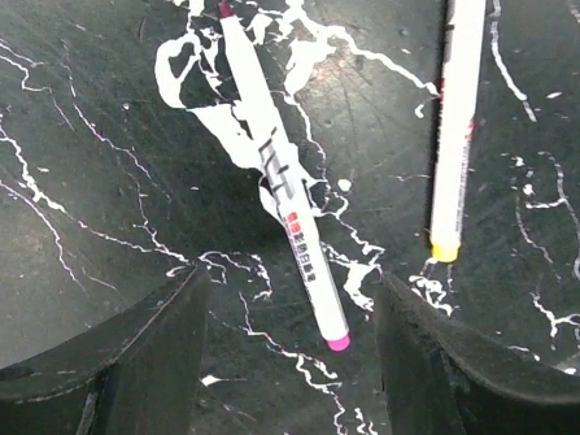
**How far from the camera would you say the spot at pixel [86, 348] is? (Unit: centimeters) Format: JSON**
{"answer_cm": 8.5}

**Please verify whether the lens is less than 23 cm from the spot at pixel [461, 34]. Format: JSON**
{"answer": true}

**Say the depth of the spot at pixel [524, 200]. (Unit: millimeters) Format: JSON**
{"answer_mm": 194}

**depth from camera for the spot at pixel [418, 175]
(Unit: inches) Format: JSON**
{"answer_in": 7.1}

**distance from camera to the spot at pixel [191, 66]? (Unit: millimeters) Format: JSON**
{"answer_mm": 150}

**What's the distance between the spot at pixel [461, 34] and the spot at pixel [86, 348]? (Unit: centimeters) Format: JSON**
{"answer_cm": 13.2}

